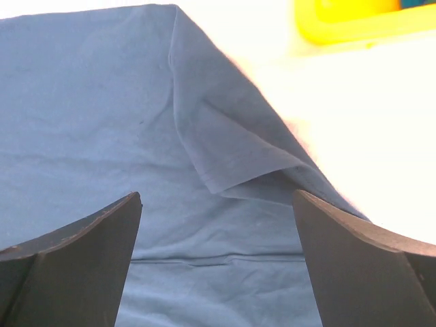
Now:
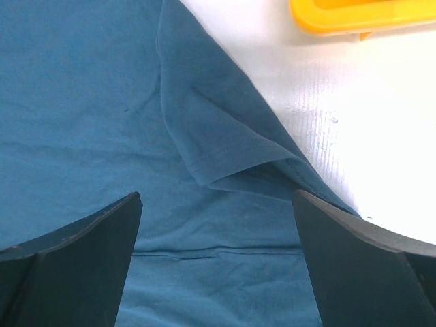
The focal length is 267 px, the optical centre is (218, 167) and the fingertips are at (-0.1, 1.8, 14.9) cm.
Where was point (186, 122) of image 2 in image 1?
[198, 132]
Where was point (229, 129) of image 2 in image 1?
[239, 138]
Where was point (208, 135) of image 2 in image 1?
[220, 144]
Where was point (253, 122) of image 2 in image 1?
[262, 131]
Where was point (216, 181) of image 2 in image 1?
[228, 189]
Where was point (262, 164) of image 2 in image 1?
[272, 172]
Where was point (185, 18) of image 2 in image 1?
[196, 35]
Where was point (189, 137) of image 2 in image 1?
[202, 147]
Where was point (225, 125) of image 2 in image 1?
[235, 134]
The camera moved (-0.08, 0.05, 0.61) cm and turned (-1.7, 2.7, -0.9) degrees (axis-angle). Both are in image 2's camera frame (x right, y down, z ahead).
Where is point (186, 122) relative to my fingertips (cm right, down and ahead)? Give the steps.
In image 1: (198, 132)
Lens distortion: small
Corrected for the turn = (198, 132) rotated by (1.7, -2.7, 0.9) degrees = (186, 123)
Shift in y = 123 − 122 = 1 px, too small to triangulate
Estimated depth ≈ 20.8 cm
Right of the camera = (x − centre x) × depth / focal length = (186 − 218) × 20.8 / 267 = -2.5 cm
Down from the camera = (y − centre y) × depth / focal length = (122 − 167) × 20.8 / 267 = -3.5 cm
Offset = (right, down, depth) − fingertips = (-2.5, -3.5, 20.8) − (-0.1, 1.8, 14.9) = (-2.4, -5.3, 5.9) cm
Between the fingers? no
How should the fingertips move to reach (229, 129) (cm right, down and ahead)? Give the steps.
In image 1: (239, 138)
Lens distortion: small
Corrected for the turn = (239, 138) rotated by (1.7, -2.7, 0.9) degrees = (227, 130)
Shift in x = 227 − 229 = -2 px, too small to triangulate
Estimated depth ≈ 19.0 cm
Right of the camera = (x − centre x) × depth / focal length = (229 − 218) × 19.0 / 267 = 0.8 cm
Down from the camera = (y − centre y) × depth / focal length = (129 − 167) × 19.0 / 267 = -2.7 cm
Offset = (right, down, depth) − fingertips = (0.8, -2.7, 19.0) − (-0.1, 1.8, 14.9) = (0.9, -4.5, 4.1) cm
Between the fingers? no
